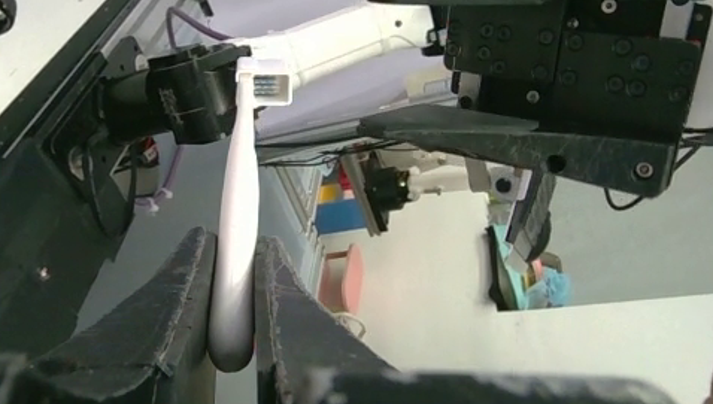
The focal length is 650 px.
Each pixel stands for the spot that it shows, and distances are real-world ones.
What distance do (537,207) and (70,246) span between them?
618 mm

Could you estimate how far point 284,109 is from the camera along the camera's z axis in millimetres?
955

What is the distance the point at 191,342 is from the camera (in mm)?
86

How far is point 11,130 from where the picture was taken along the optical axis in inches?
18.55

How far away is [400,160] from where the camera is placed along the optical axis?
64.85 inches

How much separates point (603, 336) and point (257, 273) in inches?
112.93

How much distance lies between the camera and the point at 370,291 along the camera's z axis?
319.9cm

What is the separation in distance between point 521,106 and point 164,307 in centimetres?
23.8

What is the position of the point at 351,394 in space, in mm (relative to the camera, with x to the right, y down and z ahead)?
(0, 10, 33)

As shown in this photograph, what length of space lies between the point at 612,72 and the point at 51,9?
47.0 cm

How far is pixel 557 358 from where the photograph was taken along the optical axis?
9.010 feet

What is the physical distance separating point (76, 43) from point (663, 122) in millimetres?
493

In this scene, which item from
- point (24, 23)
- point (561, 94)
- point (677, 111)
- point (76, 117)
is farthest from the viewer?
point (76, 117)

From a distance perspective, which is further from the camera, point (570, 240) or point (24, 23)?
point (570, 240)

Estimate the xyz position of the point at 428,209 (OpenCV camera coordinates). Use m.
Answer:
(0.360, 0.035, 3.445)

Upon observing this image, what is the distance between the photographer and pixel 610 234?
10.089 ft

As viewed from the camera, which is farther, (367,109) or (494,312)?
(494,312)

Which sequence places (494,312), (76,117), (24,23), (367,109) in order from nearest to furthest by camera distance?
(24,23) → (76,117) → (367,109) → (494,312)

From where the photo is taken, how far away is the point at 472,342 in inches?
113.52

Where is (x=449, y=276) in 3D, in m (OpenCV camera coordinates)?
(0.421, 0.346, 3.137)

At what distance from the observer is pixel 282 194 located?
1018 mm

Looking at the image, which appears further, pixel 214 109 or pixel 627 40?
pixel 214 109

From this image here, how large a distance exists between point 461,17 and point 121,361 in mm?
261
